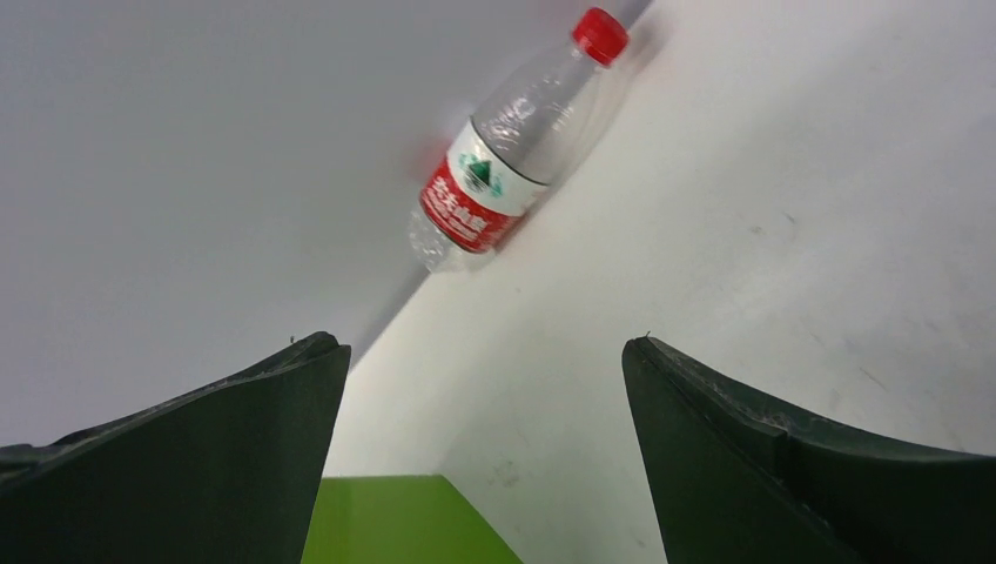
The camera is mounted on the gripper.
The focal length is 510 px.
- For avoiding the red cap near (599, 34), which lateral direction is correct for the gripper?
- left
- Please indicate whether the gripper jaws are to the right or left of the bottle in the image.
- left
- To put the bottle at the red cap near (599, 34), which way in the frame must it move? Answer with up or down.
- up
